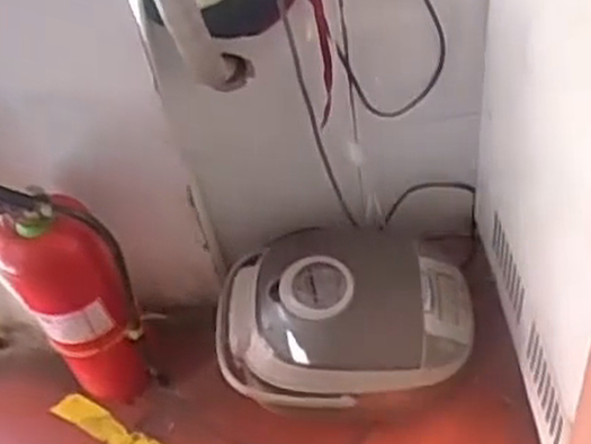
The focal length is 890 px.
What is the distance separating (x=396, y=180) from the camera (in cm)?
143.8

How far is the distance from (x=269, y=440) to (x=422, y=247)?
390 mm

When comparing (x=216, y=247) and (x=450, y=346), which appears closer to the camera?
(x=450, y=346)

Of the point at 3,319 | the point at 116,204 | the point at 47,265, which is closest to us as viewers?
the point at 47,265

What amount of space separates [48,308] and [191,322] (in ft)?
0.97

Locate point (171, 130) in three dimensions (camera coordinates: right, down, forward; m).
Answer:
(-0.176, -0.132, 1.302)

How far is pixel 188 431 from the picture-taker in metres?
1.44

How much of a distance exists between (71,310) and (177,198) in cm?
22.6

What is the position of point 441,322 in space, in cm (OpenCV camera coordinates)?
(21.9, 15.1, 133.0)

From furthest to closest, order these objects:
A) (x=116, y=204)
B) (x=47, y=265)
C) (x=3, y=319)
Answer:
(x=3, y=319) > (x=116, y=204) > (x=47, y=265)

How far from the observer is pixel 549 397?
120.1cm

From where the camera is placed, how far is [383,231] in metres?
1.52

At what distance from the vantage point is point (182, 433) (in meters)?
1.44

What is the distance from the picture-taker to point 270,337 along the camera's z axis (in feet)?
4.34

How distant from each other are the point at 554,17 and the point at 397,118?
43.5 cm

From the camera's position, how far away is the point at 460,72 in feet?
4.24

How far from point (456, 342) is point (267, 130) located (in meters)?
0.42

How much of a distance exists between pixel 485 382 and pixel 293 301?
35.6 centimetres

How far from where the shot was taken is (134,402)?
1.48 meters

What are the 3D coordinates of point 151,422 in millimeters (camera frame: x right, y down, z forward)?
(-224, 314, 1462)

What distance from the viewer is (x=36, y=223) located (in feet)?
3.96

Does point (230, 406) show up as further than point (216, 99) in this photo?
Yes

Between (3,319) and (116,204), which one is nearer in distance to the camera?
(116,204)
